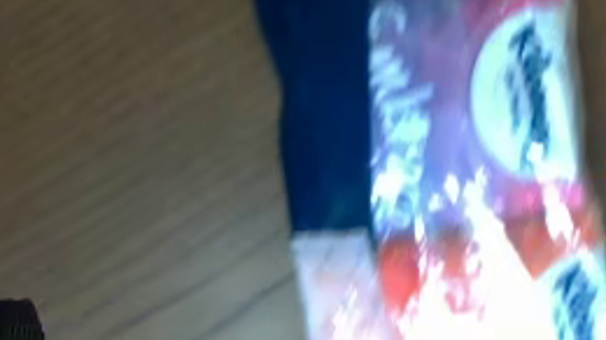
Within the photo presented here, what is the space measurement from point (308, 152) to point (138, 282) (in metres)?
0.101

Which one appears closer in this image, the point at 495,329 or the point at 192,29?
the point at 495,329

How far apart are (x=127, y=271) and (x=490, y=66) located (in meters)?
0.140

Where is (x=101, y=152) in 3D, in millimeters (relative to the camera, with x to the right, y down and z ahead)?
(-57, -6, 234)

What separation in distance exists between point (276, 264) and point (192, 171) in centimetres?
3.7

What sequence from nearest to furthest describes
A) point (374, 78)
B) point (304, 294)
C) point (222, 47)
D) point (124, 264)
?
point (374, 78) → point (304, 294) → point (222, 47) → point (124, 264)

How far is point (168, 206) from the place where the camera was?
0.235 metres

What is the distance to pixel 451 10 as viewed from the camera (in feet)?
0.472

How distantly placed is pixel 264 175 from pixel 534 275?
0.306ft

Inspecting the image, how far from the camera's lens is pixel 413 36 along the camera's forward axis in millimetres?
147

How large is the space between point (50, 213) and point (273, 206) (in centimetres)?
6.7

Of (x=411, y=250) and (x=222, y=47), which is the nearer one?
(x=411, y=250)

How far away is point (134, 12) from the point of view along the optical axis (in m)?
0.221

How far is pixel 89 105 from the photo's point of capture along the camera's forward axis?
231 mm

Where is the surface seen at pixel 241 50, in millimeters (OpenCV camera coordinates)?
(-16, -34, 218)

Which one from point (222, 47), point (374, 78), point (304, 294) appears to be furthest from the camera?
point (222, 47)

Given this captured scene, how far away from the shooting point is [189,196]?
233 millimetres

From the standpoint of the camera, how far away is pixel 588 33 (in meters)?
0.196

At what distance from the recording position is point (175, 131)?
228 mm

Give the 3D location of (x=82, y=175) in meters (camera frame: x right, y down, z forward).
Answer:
(-0.062, 0.001, 0.237)

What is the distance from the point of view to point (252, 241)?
0.233 metres

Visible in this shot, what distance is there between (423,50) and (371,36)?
11mm
